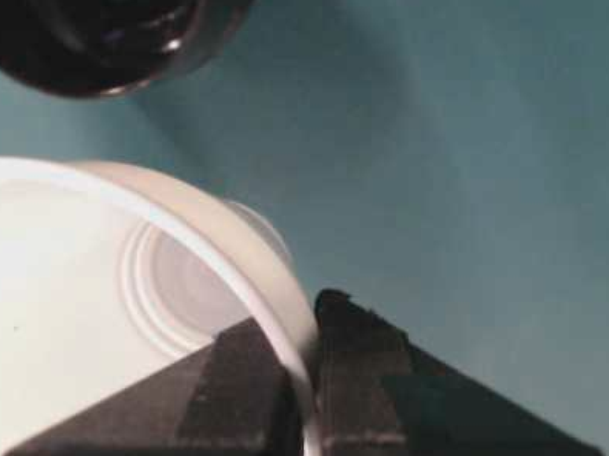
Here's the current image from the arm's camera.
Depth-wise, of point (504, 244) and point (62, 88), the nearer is point (62, 88).
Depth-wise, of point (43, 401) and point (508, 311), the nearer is point (43, 401).
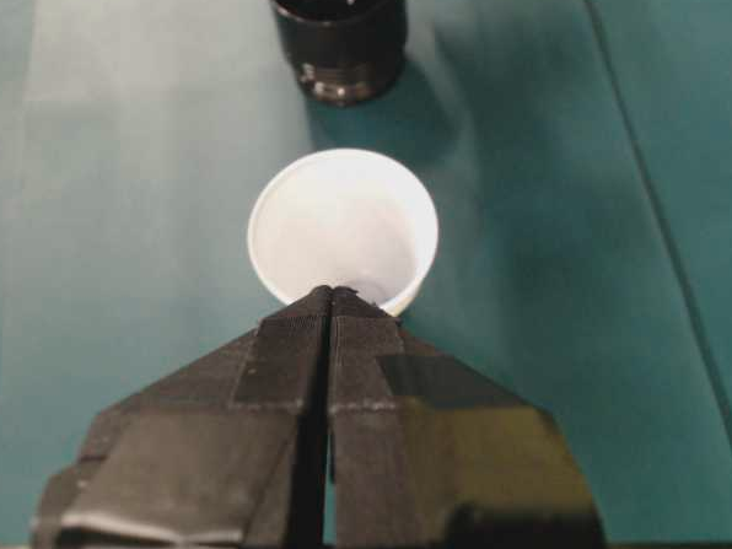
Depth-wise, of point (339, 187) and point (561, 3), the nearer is point (339, 187).
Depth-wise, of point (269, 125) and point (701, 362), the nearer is point (701, 362).
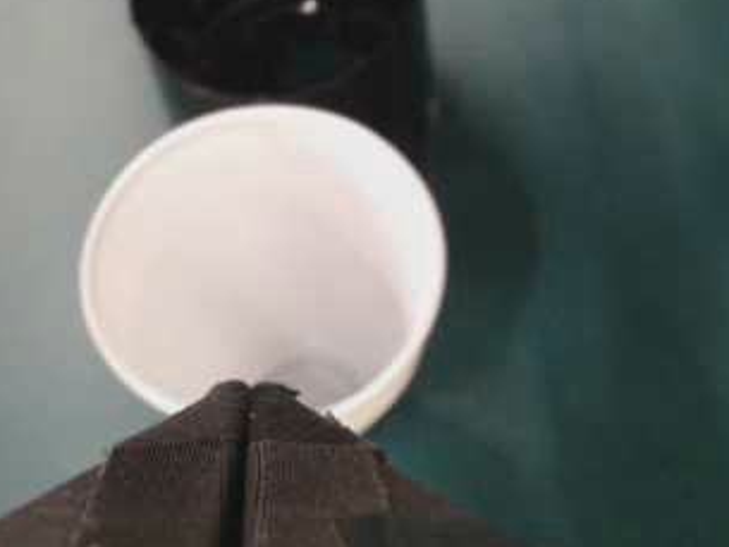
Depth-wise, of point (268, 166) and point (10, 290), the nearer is point (268, 166).
